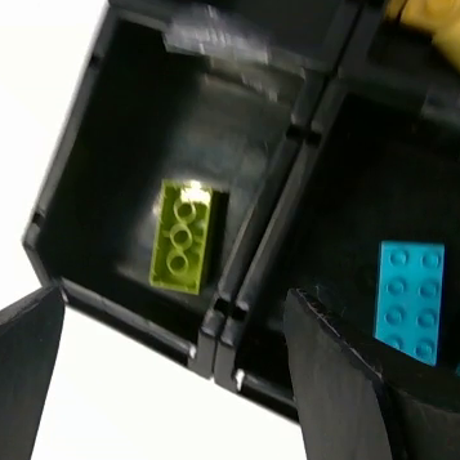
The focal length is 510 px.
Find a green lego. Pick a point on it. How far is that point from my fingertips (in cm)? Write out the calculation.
Where the fingertips would meet: pixel (171, 300), depth ≈ 14.9 cm
Green lego: pixel (186, 201), depth ≈ 30.5 cm
Forward = object depth - fingertip depth = 30.5 - 14.9 = 15.6 cm
Right of the fingertips ≈ 0.3 cm
Down from the fingertips ≈ -4.0 cm
Total distance = √(forward² + right² + down²) = √(15.6² + 0.3² + (-4.0)²) = 16.1 cm
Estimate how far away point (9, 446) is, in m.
0.109
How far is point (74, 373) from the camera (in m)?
0.356
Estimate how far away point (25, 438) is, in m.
0.119
